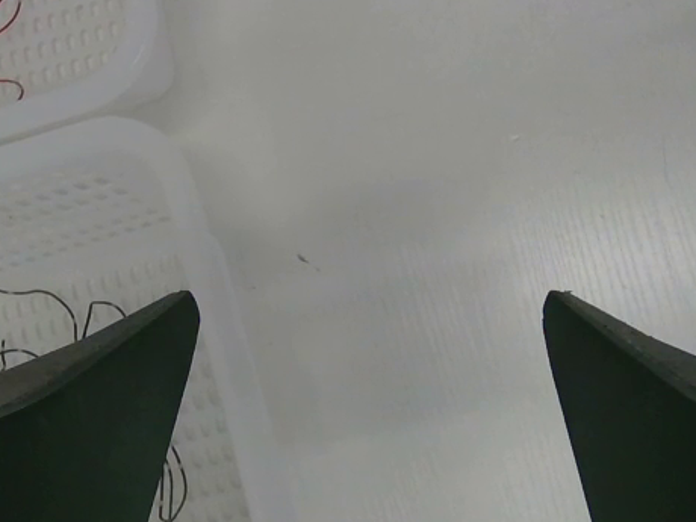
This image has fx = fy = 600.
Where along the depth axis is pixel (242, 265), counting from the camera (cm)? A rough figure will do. 35 centimeters.
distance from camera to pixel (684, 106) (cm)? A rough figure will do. 30 centimeters.
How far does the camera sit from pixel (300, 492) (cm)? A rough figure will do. 34 centimeters.
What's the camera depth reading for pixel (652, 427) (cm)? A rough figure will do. 9 centimeters.
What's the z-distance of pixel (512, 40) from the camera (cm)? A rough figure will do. 32 centimeters.
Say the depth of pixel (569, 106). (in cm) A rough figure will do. 31 centimeters.
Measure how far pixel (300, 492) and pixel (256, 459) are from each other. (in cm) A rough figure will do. 12 centimeters.
